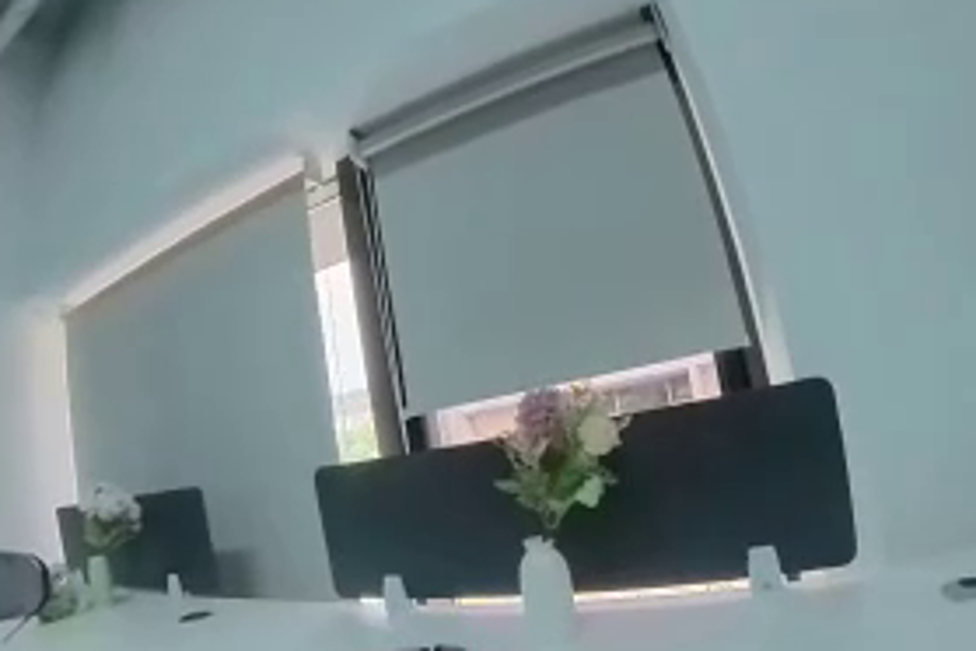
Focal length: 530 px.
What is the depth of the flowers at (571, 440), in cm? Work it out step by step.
True size ≈ 15.0 cm
Endpoints: (511, 495), (607, 408)
Size in pixels = √((607 - 511)² + (495 - 408)²) = 130 px
Distance from the camera = focal length × true size / size in pixels = 530 × 15.0 / 130 = 61.2 cm
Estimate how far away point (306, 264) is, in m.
1.166
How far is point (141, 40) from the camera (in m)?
1.346
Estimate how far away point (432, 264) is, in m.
1.084
